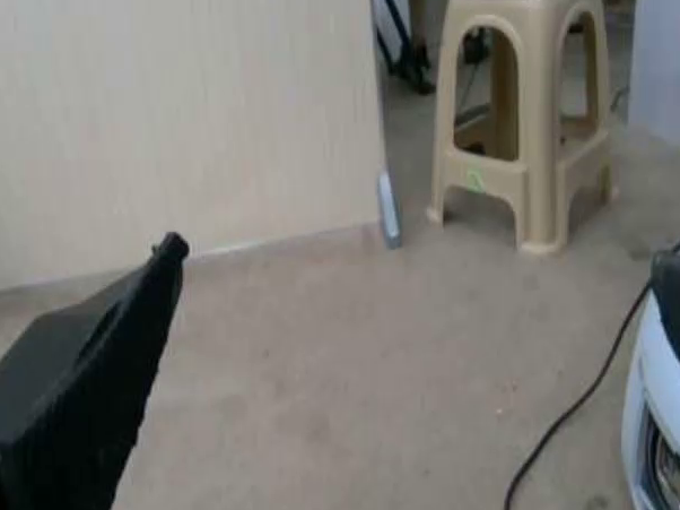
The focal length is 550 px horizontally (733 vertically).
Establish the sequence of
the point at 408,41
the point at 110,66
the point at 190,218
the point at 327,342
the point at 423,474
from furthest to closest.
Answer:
the point at 408,41
the point at 190,218
the point at 110,66
the point at 327,342
the point at 423,474

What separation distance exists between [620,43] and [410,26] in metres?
1.033

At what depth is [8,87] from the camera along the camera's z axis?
1287 millimetres

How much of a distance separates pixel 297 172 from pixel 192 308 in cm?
34.9

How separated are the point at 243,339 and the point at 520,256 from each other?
0.604 meters

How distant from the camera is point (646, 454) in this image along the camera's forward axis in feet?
1.937

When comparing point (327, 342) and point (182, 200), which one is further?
point (182, 200)

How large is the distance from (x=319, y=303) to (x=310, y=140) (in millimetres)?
336

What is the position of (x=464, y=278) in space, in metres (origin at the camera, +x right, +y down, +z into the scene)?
(0.269, 0.039, 1.163)

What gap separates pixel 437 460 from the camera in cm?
78.6

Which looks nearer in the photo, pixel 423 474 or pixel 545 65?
pixel 423 474

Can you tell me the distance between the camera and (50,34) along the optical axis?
1.259 m

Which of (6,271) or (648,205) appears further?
(6,271)

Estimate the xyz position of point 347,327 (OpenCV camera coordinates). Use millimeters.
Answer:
(19, 107, 1085)

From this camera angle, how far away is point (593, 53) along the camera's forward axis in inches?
48.46

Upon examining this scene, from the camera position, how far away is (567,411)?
820 millimetres

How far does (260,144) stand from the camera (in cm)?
134.8

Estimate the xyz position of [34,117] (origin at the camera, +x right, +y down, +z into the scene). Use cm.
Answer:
(-68.1, -23.1, 130.7)

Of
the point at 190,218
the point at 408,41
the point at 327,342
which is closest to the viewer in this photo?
the point at 327,342

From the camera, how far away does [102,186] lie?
136.1 cm

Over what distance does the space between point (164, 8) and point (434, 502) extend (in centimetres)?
97.6

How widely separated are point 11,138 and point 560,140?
1.259m

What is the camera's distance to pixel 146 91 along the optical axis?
130.2 centimetres
